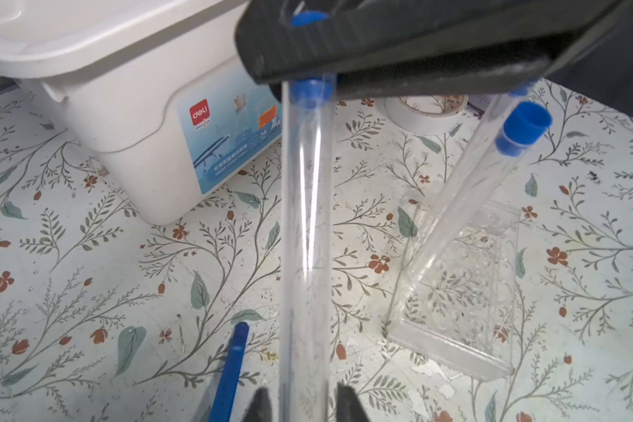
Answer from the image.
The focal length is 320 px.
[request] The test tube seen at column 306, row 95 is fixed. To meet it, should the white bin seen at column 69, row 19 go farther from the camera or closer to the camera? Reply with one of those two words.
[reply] Closer
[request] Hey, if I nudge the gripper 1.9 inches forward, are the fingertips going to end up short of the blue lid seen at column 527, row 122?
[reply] Yes
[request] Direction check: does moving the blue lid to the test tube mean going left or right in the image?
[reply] Left
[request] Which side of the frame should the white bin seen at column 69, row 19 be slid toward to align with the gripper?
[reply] Right
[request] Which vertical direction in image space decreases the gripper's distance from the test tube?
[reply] Up
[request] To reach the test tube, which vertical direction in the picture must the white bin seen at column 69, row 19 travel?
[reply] Down
